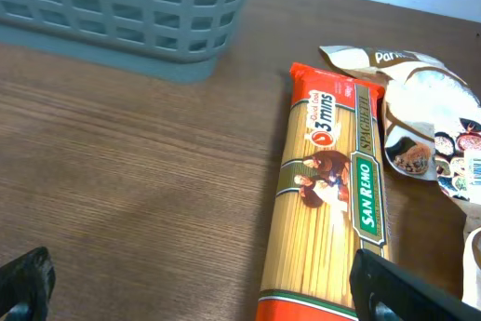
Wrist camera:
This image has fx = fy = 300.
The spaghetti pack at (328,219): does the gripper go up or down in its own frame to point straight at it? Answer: down
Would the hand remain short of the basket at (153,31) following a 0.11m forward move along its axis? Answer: yes
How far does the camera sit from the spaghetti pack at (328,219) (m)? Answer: 0.204
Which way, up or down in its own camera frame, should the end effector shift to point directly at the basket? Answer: up
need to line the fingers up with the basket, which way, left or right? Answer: left
